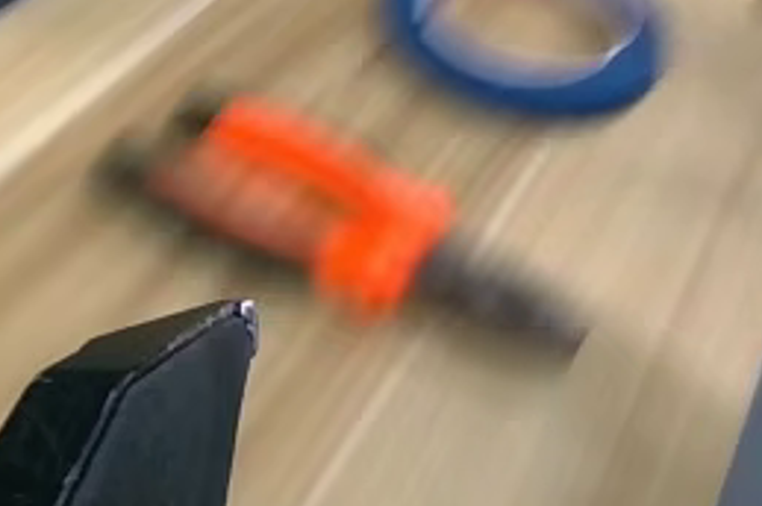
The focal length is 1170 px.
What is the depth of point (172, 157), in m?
0.366
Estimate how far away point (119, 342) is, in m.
0.089
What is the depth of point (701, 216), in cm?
40.0
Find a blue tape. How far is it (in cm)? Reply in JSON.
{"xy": [586, 89], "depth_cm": 42.7}
